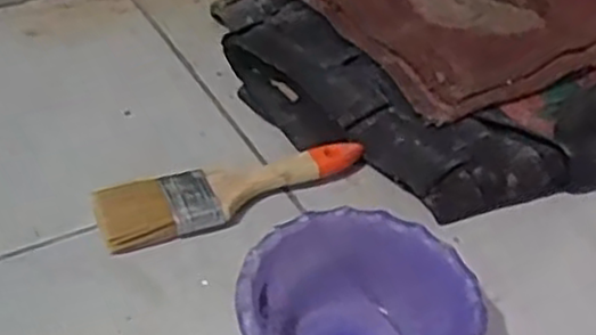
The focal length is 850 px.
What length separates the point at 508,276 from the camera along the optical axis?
0.546m

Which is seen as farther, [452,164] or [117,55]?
[117,55]

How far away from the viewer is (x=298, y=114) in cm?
61.4

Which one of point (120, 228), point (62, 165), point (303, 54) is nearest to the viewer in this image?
point (120, 228)

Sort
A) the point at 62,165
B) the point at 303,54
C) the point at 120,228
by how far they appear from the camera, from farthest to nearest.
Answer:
the point at 303,54 > the point at 62,165 > the point at 120,228

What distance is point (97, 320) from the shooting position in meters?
0.488

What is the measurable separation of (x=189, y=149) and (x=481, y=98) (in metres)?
0.218

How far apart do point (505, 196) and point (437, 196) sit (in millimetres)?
52

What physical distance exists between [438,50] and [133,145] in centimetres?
24.3

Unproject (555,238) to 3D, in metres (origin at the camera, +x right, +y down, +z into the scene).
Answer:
(0.172, 0.048, 0.576)

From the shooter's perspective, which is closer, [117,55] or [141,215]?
[141,215]

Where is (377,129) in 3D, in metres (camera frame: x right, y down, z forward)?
(0.057, -0.027, 0.607)

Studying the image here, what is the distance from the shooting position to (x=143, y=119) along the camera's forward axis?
24.89 inches

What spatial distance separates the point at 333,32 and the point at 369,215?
0.725 feet

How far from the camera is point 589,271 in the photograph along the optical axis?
21.80 inches

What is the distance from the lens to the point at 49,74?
653 millimetres

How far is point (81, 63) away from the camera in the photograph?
0.673 m

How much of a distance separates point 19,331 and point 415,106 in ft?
1.037

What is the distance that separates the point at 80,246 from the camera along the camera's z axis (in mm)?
530

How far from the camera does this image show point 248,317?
427mm

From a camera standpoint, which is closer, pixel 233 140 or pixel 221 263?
pixel 221 263

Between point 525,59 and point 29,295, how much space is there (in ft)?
1.345

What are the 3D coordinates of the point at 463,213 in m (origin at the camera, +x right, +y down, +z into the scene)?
(0.111, 0.031, 0.574)
